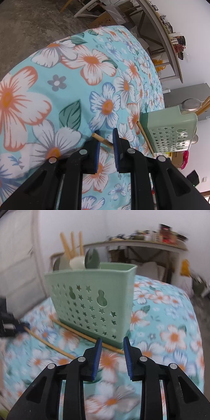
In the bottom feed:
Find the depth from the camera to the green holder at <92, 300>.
0.140 m.
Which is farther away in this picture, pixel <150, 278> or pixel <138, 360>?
Pixel <150, 278>.
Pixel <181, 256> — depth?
0.506 m.
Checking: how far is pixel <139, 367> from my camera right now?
0.067 m.
